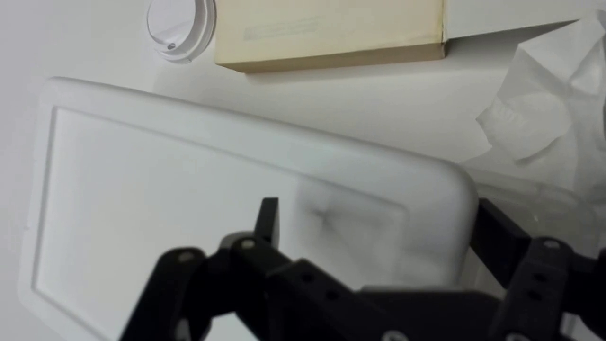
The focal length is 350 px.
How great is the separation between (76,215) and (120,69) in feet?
0.755

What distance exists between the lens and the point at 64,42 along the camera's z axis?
1.493 ft

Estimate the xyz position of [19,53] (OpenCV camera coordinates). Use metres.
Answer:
(-0.413, -0.171, 0.501)

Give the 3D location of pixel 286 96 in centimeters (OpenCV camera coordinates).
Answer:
(-1.8, -6.8, 31.4)

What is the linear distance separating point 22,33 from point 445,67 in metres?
0.575

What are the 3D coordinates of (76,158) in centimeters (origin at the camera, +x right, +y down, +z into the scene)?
(-16.0, -1.0, 24.3)

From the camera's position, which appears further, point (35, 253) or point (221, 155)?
point (35, 253)

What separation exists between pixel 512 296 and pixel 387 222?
6.9 cm

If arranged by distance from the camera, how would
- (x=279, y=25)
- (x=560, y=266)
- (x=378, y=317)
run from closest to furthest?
1. (x=378, y=317)
2. (x=560, y=266)
3. (x=279, y=25)

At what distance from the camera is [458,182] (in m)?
0.141

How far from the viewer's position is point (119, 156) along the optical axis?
0.735 feet

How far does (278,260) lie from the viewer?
0.106m

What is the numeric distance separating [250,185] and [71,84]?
6.20 inches

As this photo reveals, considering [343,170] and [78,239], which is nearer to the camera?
[343,170]

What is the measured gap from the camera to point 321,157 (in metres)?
0.164

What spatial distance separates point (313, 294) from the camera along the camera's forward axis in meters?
0.086

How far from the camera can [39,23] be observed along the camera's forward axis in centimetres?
47.8

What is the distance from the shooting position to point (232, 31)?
291 millimetres

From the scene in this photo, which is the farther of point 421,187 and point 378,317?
point 421,187

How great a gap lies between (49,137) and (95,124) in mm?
49

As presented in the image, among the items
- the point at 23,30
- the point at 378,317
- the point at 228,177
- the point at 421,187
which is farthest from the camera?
the point at 23,30

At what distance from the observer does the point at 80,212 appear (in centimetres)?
24.3

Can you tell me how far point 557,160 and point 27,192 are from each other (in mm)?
617
